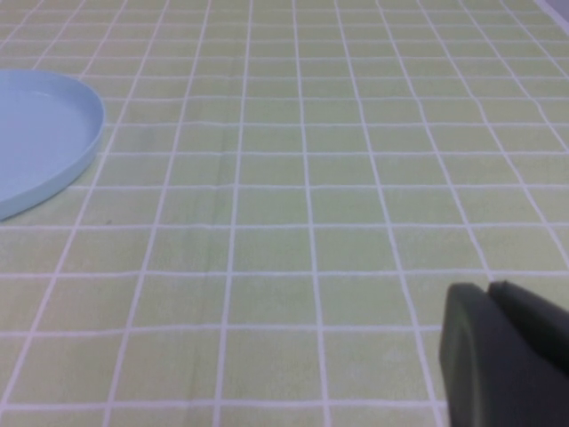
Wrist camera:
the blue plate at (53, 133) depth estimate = 41 centimetres
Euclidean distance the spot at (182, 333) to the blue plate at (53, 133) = 22 centimetres
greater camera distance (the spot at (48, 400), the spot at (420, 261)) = the spot at (420, 261)
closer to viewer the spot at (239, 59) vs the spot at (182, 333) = the spot at (182, 333)
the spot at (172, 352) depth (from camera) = 27 centimetres
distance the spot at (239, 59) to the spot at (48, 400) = 36 centimetres
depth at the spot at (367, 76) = 49 centimetres
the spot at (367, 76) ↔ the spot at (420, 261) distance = 23 centimetres
